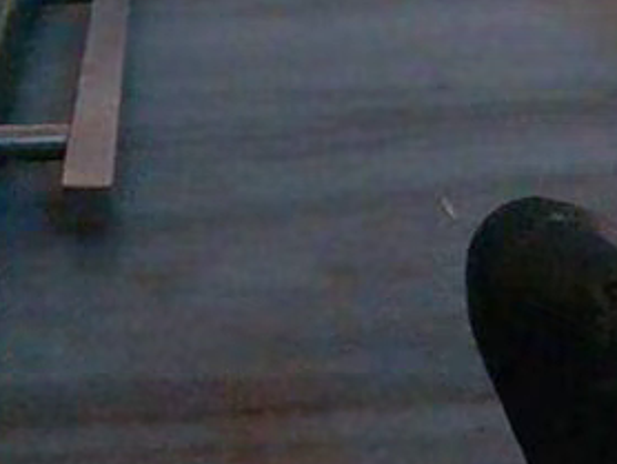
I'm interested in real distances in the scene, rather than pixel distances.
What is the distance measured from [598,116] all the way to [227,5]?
4.55 inches

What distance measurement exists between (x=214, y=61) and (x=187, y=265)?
0.091m

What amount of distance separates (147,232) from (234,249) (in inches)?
0.75

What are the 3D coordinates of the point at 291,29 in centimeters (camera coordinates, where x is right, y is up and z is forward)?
(-0.5, 6.2, 27.6)

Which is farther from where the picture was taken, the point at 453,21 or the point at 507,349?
the point at 453,21

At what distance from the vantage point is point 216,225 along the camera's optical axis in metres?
0.194

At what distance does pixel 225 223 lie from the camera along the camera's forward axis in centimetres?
19.5

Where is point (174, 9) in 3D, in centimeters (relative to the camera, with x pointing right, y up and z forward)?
(-4.3, 7.1, 28.2)

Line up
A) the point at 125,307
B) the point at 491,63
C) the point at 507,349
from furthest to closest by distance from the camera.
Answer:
1. the point at 491,63
2. the point at 125,307
3. the point at 507,349

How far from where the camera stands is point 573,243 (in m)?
0.090

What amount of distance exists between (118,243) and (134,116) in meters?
0.053

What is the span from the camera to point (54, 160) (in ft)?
0.675

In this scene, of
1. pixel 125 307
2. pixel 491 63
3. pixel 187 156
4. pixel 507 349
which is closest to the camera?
pixel 507 349

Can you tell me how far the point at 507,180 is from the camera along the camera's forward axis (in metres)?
0.221

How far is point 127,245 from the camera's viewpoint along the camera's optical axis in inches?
7.32

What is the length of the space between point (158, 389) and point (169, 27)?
147 millimetres

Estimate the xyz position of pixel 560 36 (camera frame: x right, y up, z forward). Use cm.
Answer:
(7.6, 6.0, 28.9)

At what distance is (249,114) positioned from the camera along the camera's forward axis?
23.3cm

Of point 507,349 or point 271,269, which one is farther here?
point 271,269

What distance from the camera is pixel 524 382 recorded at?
9.1cm

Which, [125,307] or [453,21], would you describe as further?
[453,21]

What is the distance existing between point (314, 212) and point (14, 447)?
0.086m

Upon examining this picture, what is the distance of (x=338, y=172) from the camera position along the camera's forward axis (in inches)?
8.51
